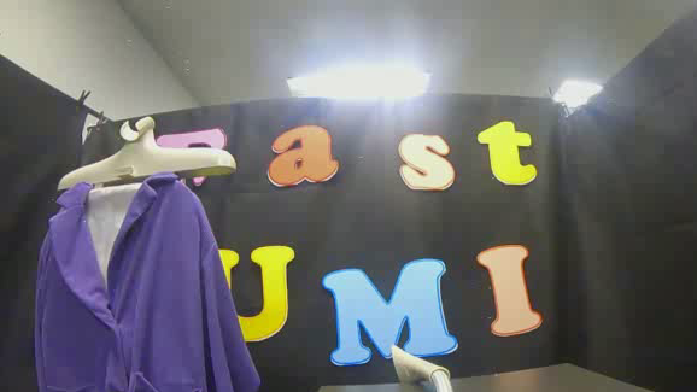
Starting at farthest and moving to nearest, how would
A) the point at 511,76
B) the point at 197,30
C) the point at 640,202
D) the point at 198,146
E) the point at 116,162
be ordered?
the point at 511,76 → the point at 197,30 → the point at 198,146 → the point at 640,202 → the point at 116,162

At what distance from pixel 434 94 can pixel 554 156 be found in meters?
0.49

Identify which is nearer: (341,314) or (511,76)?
(341,314)

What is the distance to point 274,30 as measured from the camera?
8.757 ft

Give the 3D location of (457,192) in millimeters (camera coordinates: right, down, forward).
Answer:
(331, -17, 1178)

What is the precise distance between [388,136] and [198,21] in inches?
82.54

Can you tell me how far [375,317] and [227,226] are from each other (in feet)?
1.78

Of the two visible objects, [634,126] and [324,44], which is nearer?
[634,126]

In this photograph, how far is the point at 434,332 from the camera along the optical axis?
994 mm

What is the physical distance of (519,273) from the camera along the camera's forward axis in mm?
1042

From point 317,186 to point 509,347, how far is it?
793 millimetres

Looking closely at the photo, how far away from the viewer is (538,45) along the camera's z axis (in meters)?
2.59

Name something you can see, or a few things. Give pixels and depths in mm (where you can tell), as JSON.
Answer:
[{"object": "cream hanger", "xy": [144, 159]}, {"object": "purple jacket", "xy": [140, 338], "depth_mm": 474}]

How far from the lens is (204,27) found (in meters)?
2.52

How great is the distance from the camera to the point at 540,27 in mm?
2365

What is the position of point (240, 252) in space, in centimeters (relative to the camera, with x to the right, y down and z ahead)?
(-32.3, 18.1, 113.2)

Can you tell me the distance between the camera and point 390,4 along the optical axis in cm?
236.0

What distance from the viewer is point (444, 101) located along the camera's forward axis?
1.34 meters
